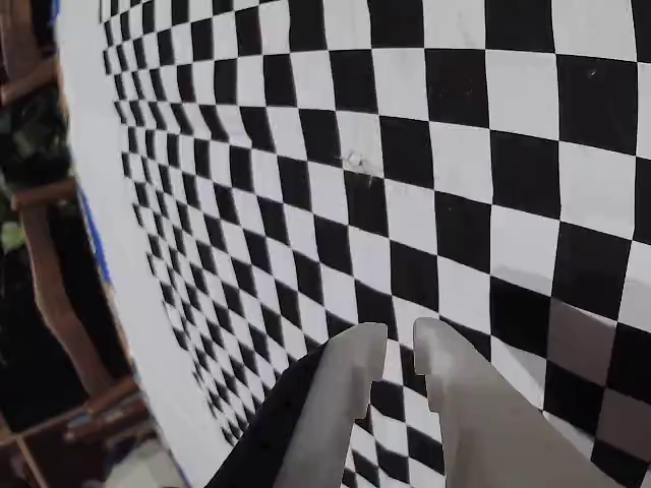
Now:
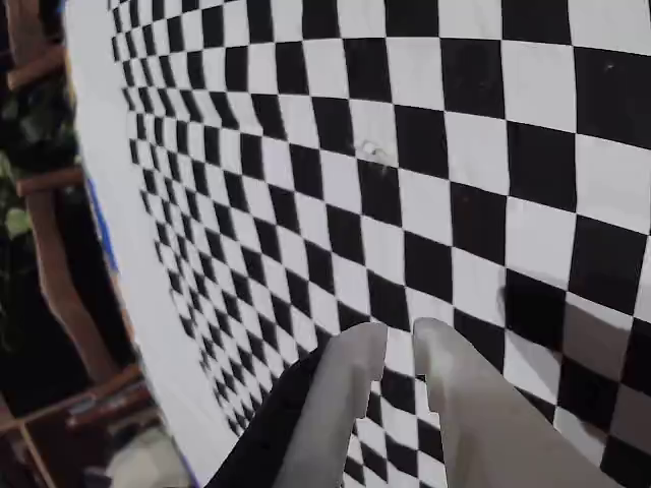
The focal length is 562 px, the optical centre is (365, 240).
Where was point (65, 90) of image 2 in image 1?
[58, 104]
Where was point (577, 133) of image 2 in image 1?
[560, 141]
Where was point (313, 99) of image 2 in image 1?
[301, 111]
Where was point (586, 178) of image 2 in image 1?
[569, 185]
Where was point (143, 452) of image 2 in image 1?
[141, 465]
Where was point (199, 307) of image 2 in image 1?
[192, 319]
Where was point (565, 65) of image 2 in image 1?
[548, 73]
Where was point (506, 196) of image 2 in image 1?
[490, 205]
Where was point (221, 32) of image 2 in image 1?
[210, 44]
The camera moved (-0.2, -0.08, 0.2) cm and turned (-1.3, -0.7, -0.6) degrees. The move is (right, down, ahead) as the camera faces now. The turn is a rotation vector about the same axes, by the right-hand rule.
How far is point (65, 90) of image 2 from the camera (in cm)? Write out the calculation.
Match in image 1: (58, 104)
Lens distortion: too large to triangulate
Depth by eye ≈ 99.5 cm
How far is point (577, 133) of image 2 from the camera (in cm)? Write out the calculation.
Match in image 1: (560, 141)
Lens distortion: too large to triangulate
Depth by eye ≈ 12.1 cm
